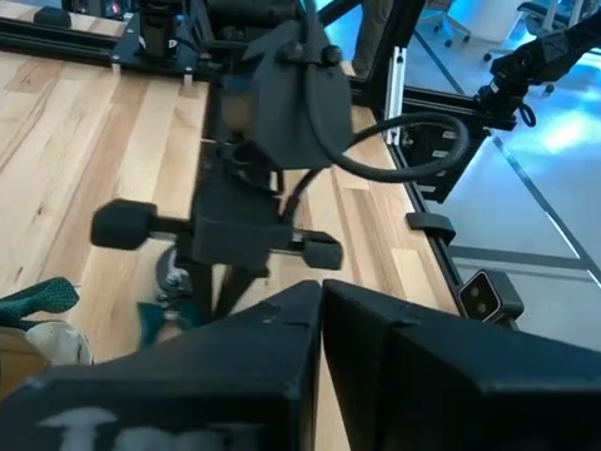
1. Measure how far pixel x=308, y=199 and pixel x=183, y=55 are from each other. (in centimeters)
Somewhere around 33.9 cm.
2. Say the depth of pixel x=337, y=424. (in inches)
Looks like 12.3 in.
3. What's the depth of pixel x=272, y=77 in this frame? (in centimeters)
Depth: 21.4 cm.
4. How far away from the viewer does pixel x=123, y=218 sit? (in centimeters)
I'd say 28.0 cm.
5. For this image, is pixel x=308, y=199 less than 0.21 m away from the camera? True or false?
false
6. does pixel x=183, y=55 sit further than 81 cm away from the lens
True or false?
false
